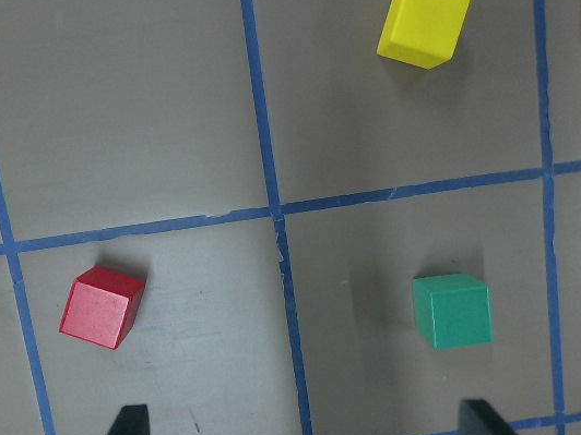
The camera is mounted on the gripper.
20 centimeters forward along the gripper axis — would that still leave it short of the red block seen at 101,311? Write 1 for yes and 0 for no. 1
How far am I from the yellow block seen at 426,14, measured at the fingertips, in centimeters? 33.1 centimeters.
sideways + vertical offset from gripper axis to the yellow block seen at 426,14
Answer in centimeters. Right by 11.0 centimeters; up by 19.5 centimeters.
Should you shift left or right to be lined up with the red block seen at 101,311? Left.
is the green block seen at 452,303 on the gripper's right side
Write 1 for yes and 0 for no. 1
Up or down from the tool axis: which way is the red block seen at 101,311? Down.
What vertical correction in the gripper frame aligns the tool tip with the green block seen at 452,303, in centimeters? Down by 3.0 centimeters.
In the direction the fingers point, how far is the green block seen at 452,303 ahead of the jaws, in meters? 0.252 meters.
